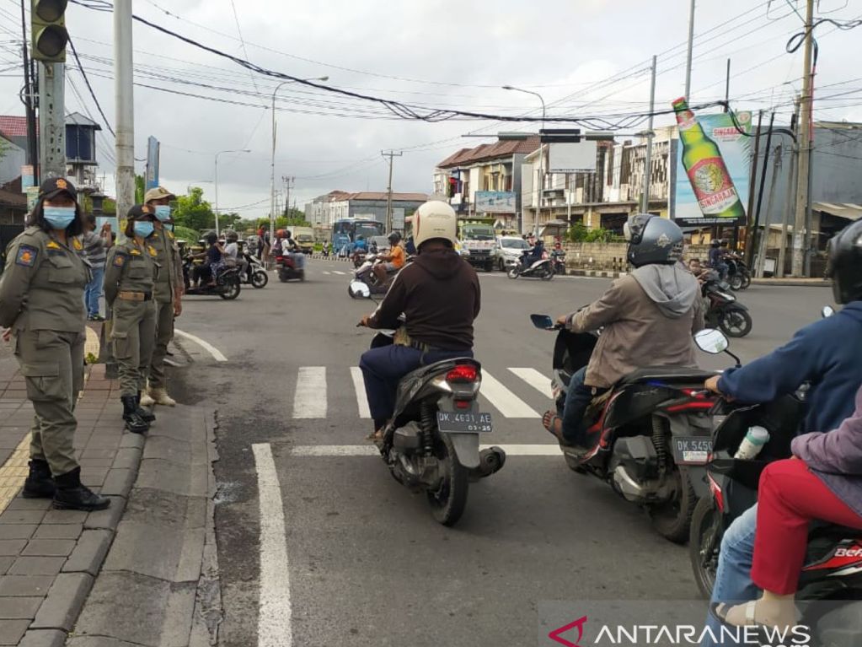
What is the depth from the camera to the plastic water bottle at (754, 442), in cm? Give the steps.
Edge pixels: (762, 427), (745, 460)
True size parallel to the image plane ~ 13.6 cm
Apparent size = sqrt((762 - 745)**2 + (460 - 427)**2) = 37 px
Focal length ~ 790 px
Depth = focal length * true size / apparent size = 790 * 13.6 / 37 = 290.4 cm
